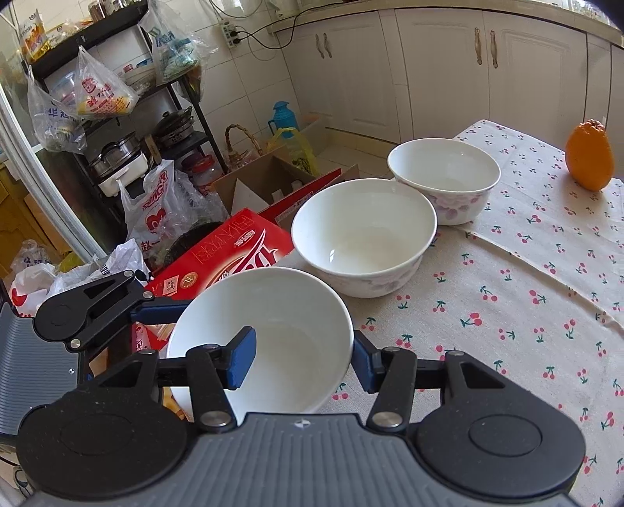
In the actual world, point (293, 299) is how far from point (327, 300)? Best guess: 2.6 centimetres.
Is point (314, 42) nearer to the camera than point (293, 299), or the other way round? It looks like point (293, 299) is nearer.
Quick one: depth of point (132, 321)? About 16.9 centimetres.
